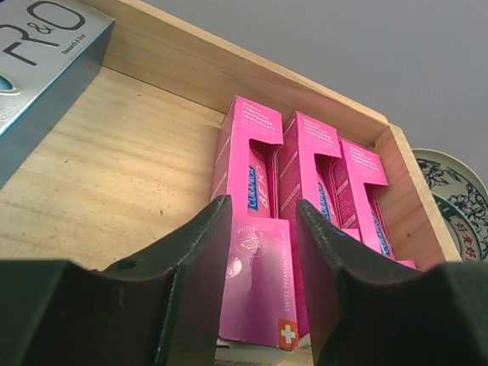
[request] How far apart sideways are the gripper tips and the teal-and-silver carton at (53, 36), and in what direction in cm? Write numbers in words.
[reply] Left: eleven centimetres
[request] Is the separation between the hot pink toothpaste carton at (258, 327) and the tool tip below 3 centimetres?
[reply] No
